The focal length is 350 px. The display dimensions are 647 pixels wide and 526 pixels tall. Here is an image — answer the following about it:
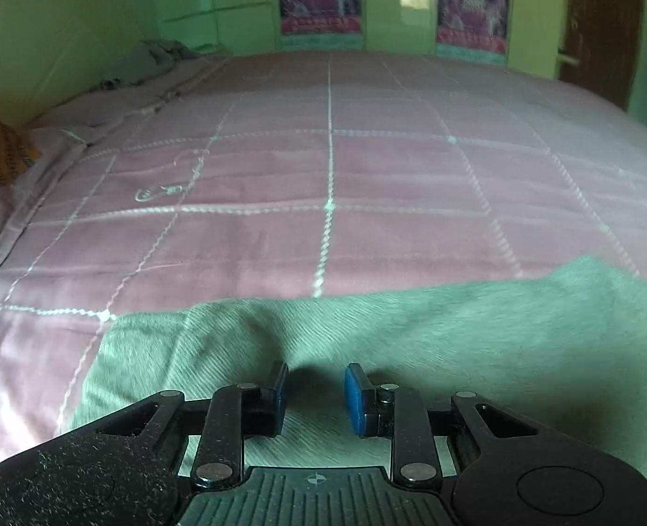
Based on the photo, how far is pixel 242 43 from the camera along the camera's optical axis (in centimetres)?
151.4

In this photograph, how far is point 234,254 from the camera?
26.4 centimetres

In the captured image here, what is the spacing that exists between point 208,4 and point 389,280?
183.2cm

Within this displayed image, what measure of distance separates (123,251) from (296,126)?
272 millimetres

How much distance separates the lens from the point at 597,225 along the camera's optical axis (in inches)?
11.17

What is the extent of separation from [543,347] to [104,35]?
4.945 feet

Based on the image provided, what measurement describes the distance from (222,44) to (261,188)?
1644 millimetres

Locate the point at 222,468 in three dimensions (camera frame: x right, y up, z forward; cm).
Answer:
(-2.0, -4.1, 6.0)

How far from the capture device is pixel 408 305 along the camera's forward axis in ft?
0.604

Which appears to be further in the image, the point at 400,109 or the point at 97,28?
the point at 97,28

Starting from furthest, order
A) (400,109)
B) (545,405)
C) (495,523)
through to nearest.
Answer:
(400,109), (545,405), (495,523)

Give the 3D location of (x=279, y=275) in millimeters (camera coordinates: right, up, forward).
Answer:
(-31, -9, 245)

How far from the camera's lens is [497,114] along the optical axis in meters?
0.499

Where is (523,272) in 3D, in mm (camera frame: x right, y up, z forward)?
(157, -5, 243)

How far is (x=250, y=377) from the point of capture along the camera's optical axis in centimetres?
13.6

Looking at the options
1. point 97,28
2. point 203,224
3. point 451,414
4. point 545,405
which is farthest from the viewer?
point 97,28

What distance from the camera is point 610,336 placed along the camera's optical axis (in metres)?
0.166

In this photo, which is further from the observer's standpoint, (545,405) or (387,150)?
(387,150)

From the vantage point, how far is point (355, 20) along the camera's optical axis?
1.445 meters

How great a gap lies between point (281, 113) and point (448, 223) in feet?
1.032

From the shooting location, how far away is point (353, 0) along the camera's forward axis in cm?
137.2

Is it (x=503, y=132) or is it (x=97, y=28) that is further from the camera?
(x=97, y=28)

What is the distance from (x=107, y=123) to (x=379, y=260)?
1.865 ft
